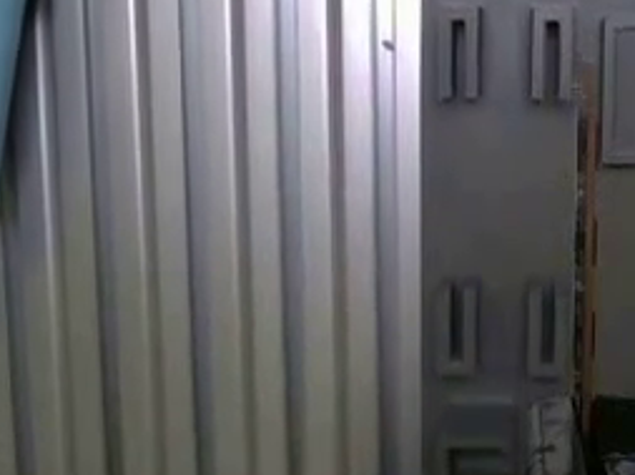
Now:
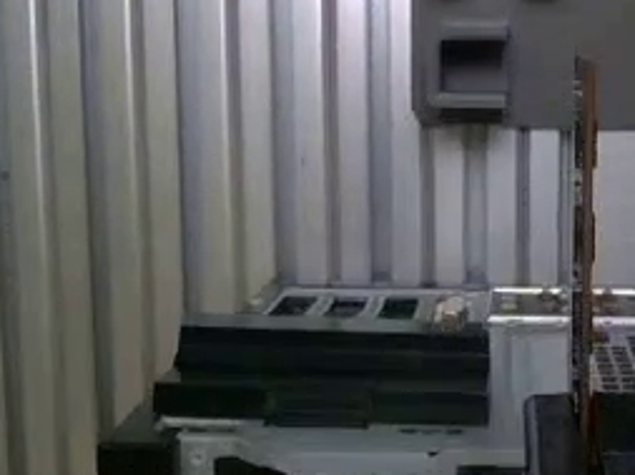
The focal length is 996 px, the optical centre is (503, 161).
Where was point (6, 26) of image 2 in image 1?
[31, 392]
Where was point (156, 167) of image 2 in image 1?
out of view
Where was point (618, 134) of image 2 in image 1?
out of view
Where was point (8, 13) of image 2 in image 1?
[33, 381]
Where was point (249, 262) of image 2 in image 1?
out of view
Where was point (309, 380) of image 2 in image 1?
out of view
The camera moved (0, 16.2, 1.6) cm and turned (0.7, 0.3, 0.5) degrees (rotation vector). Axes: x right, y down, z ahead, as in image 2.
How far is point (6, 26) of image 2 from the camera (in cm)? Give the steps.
Same point in image 1: (31, 392)
Lens distortion: small
Without the rotation = (31, 392) rotated by (-0.7, -0.3, -0.5) degrees = (25, 410)
Shift in y = 410 − 26 = 384 px
Pixels from centre = 410 − 161 = 249 px
Depth = (focal length × move down − pixels from centre × move ahead) / shift = (996 × 16.2 − 249 × 1.6) / 384 = (16135.2 − 398.4) / 384 = 15736.8 / 384 = 41.0 cm
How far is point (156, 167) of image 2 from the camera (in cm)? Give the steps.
Same point in image 1: out of view, so can't triangulate
Estimated depth ≈ 41.2 cm
